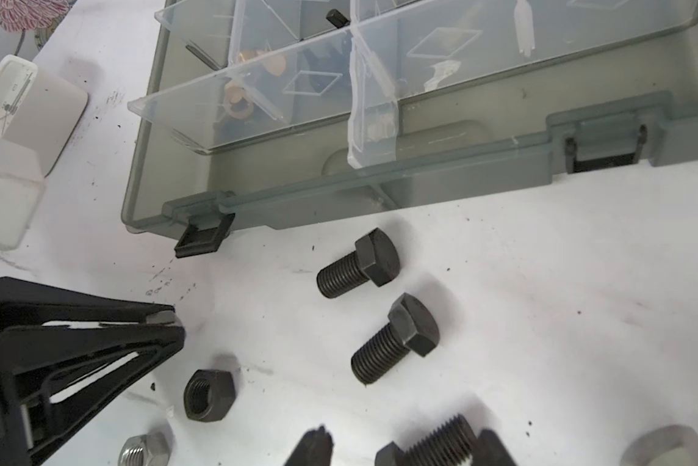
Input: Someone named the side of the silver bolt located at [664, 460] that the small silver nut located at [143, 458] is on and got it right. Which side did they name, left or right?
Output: left
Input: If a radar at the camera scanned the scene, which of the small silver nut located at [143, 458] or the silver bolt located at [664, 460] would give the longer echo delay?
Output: the small silver nut
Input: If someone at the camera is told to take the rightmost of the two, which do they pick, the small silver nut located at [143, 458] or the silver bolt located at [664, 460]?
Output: the silver bolt
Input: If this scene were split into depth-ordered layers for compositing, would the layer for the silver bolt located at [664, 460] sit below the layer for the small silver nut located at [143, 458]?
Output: no
